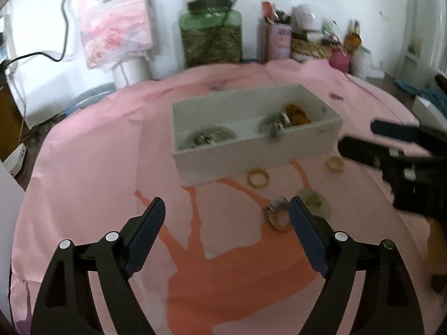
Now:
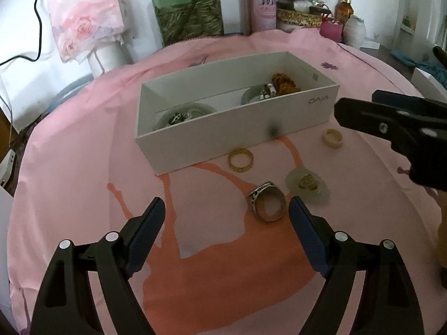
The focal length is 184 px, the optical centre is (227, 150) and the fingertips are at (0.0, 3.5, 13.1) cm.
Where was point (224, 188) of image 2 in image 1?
[244, 201]
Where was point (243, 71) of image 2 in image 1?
[261, 100]
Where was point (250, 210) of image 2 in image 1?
[266, 221]
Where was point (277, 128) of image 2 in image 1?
[290, 153]
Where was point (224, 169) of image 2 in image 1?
[244, 186]
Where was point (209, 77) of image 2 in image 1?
[232, 104]
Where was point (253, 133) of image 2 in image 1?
[269, 157]
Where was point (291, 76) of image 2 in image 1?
[303, 108]
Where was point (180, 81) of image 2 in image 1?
[206, 106]
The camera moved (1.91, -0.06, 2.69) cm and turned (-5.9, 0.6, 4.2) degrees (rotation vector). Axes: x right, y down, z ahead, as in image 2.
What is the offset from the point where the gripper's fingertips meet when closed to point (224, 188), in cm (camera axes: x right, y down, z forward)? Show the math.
Same point in image 1: (244, 201)
Lens distortion: small
Without the rotation = (244, 201) rotated by (5.9, -0.6, -4.2) degrees = (245, 180)
Disparity in x = 245 - 224 = 21 px
Pixels from centre = 245 - 227 = 18 px
Depth = (focal length · move right - pixels from centre · move ahead) / disparity = (184 · 1.91 - 18 · 2.69) / 21 = (351.44 - 48.42) / 21 = 303.02 / 21 = 14.4 cm
Right of the camera = (x - centre x) · depth / focal length = (224 - 227) · 14.4 / 184 = -0.2 cm
Down from the camera = (y - centre y) · depth / focal length = (188 - 150) · 14.4 / 184 = 3.0 cm
Offset = (right, down, depth) - fingertips = (-0.2, 3.0, 14.4) - (0.0, 3.5, 13.1) = (-0.2, -0.5, 1.3) cm
Between the fingers? maybe
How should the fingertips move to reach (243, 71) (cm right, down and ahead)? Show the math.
Same point in image 1: (261, 100)
Lens distortion: small
Without the rotation = (261, 100) rotated by (5.9, -0.6, -4.2) degrees = (256, 77)
Disparity in x = 256 - 243 = 13 px
Pixels from centre = 256 - 227 = 29 px
Depth = (focal length · move right - pixels from centre · move ahead) / disparity = (184 · 1.91 - 29 · 2.69) / 13 = (351.44 - 78.01) / 13 = 273.43 / 13 = 21.0 cm
Right of the camera ≈ 2.0 cm
Down from the camera ≈ -9.6 cm
Offset = (right, down, depth) - fingertips = (2.0, -9.6, 21.0) - (0.0, 3.5, 13.1) = (2.0, -13.1, 7.9) cm
Between the fingers? no
